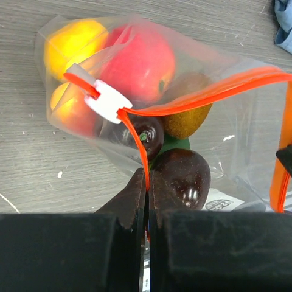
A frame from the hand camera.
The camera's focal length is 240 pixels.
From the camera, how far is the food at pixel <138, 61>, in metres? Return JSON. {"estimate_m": 0.239}
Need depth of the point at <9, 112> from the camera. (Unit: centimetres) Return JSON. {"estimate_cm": 27.8}
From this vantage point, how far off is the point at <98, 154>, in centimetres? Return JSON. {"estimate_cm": 34.0}
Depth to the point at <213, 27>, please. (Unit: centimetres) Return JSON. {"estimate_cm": 37.9}
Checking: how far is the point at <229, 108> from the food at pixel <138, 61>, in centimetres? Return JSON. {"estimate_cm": 26.1}
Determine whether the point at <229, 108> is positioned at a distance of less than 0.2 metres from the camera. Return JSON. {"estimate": false}
